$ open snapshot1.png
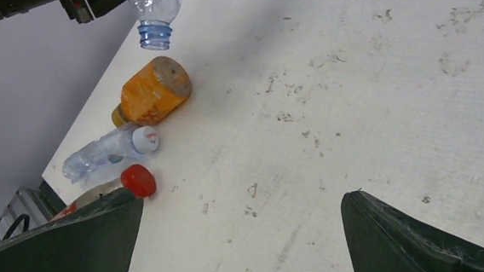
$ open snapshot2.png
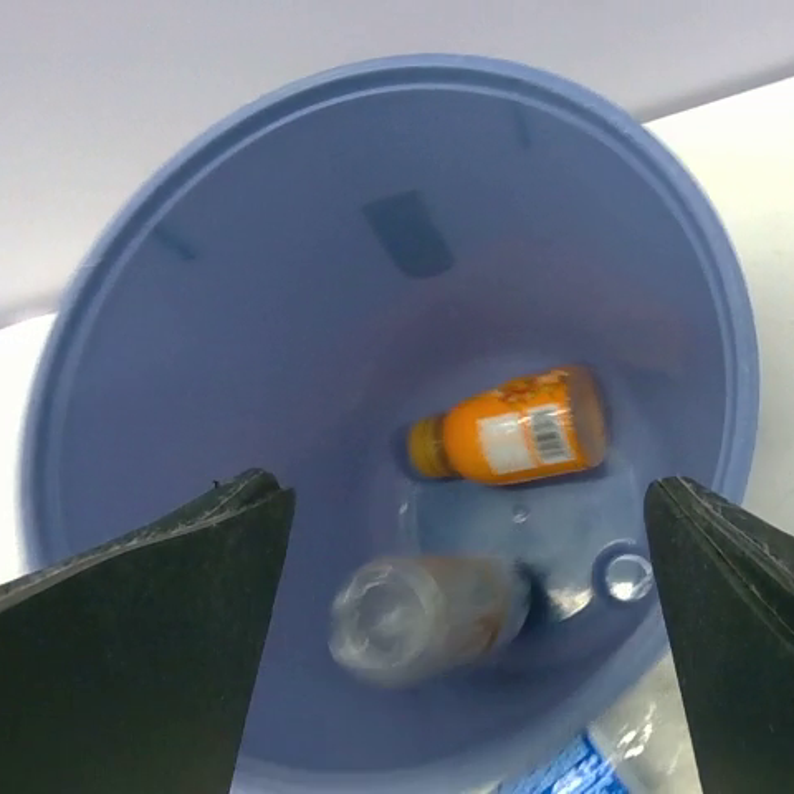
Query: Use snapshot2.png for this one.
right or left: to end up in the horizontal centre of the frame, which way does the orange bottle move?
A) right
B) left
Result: B
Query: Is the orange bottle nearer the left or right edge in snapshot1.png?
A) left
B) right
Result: A
